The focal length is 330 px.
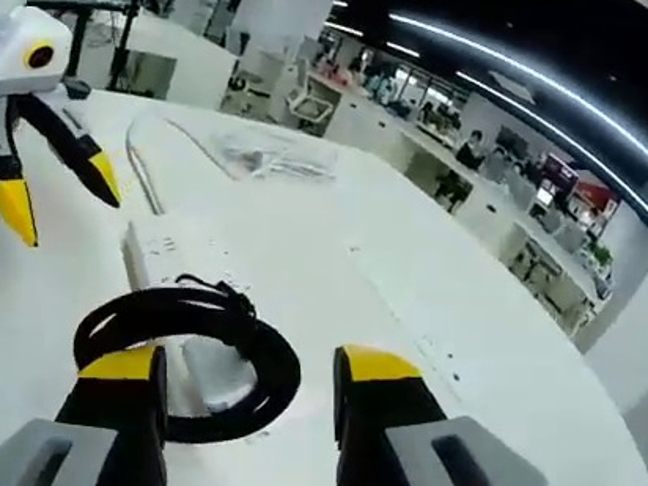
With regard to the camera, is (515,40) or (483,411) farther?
(515,40)

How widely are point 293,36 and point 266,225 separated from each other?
4509mm

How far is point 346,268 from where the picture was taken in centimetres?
44.1

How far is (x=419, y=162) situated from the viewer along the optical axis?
2.92 meters

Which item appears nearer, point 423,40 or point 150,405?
point 150,405

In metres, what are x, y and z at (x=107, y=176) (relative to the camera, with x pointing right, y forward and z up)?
(-0.176, 0.227, 0.052)

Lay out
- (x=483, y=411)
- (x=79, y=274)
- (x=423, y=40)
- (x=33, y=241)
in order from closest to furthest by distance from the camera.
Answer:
(x=33, y=241)
(x=79, y=274)
(x=483, y=411)
(x=423, y=40)

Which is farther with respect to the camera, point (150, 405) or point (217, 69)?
point (217, 69)

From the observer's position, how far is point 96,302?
21.0 cm

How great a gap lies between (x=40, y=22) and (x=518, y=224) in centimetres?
250.7

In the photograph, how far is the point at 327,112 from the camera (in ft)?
10.64

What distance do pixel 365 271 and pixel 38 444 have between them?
1.421 feet

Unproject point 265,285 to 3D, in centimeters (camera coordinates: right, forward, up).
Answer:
(-5.9, 33.4, -4.4)

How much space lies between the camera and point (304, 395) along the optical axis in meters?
0.25

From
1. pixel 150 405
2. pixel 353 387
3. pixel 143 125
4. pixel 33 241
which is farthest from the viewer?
pixel 143 125

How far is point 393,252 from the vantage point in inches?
22.00

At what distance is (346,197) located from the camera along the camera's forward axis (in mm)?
656

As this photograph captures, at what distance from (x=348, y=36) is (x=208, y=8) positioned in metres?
2.42

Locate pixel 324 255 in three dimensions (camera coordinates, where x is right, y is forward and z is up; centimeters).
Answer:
(0.1, 43.8, -1.7)

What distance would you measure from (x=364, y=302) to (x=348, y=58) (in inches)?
215.18

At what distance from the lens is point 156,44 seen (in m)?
1.59

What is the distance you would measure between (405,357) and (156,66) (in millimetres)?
2232

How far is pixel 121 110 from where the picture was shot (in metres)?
0.49
